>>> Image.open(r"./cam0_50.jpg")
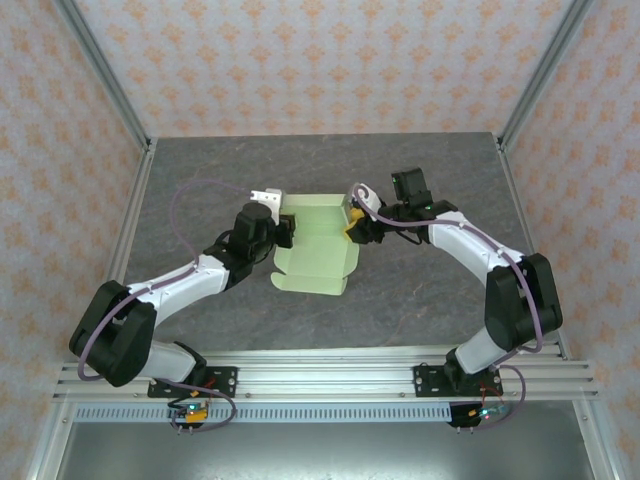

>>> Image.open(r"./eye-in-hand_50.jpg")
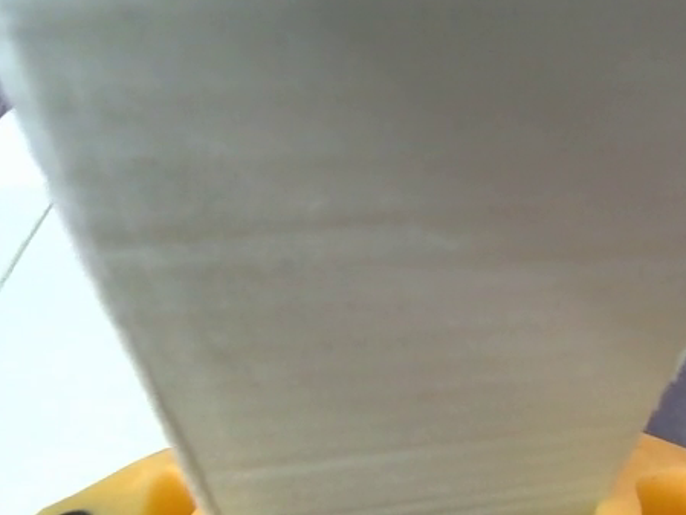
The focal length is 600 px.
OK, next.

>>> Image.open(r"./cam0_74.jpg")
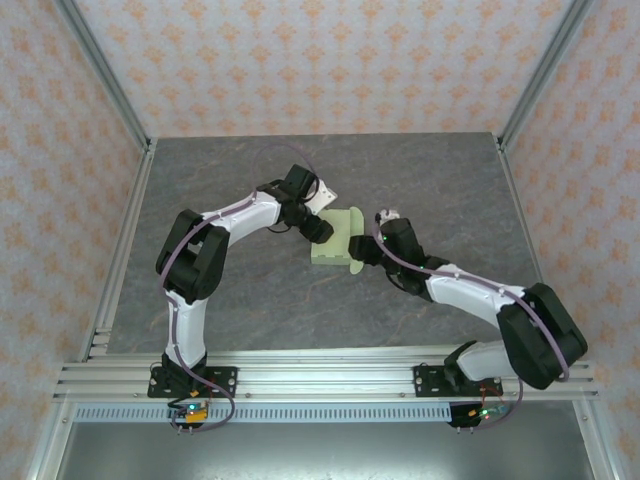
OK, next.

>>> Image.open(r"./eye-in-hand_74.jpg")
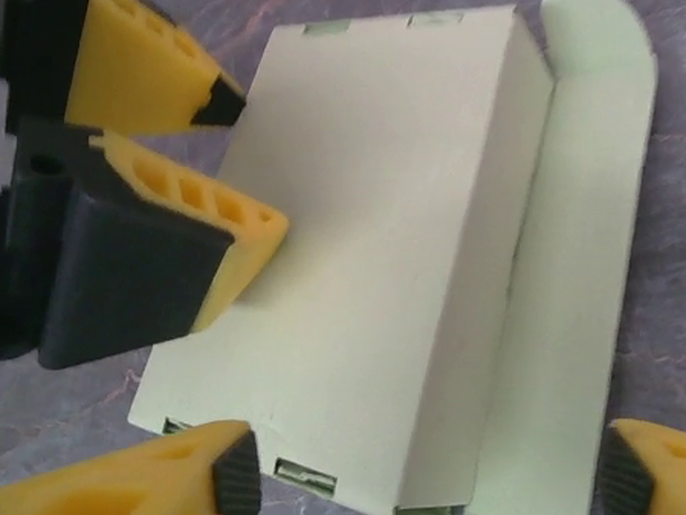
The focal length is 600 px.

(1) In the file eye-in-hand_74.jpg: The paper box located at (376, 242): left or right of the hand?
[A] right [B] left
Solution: B
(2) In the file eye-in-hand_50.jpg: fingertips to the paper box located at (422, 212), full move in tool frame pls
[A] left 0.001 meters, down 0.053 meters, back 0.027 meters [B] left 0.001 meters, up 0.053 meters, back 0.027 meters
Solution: B
